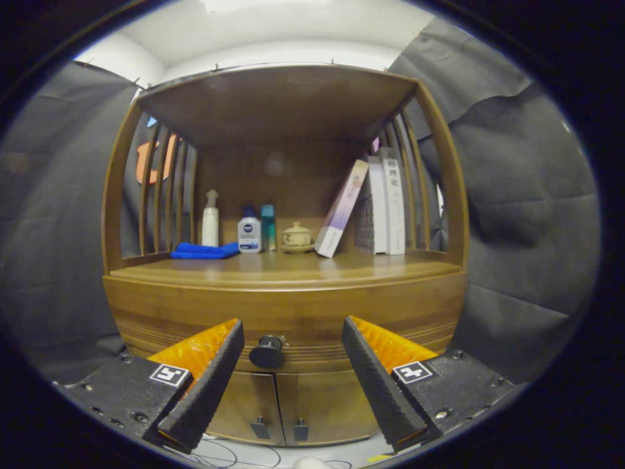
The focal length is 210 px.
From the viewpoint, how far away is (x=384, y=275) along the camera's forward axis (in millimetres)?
243

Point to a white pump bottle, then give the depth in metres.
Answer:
(210, 221), 0.511 metres

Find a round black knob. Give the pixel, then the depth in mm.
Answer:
[266, 351], 179 mm

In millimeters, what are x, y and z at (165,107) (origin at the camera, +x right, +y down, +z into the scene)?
(-300, -313, 271)

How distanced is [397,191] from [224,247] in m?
0.420

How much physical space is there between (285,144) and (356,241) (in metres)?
0.383

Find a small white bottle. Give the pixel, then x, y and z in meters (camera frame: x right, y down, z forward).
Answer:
(249, 231), at (-0.162, -0.009, 0.526)

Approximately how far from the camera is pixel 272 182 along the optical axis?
0.571 m

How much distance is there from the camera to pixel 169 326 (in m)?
0.203

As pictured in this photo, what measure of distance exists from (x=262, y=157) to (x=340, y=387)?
644mm

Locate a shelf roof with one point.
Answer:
(277, 105)

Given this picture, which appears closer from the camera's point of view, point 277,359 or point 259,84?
point 277,359

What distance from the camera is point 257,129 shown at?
0.469 m

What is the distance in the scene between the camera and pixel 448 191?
26.2 centimetres

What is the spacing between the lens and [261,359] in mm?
177

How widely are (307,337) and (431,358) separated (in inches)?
6.85

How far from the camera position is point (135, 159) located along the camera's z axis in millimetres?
779

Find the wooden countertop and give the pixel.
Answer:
(288,265)

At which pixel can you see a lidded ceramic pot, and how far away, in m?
(297, 236), 0.496 m

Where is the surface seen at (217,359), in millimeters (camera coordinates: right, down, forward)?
(-47, 75, 81)

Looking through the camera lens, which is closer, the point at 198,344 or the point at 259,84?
the point at 198,344

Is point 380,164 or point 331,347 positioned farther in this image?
point 380,164

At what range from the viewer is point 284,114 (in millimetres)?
404
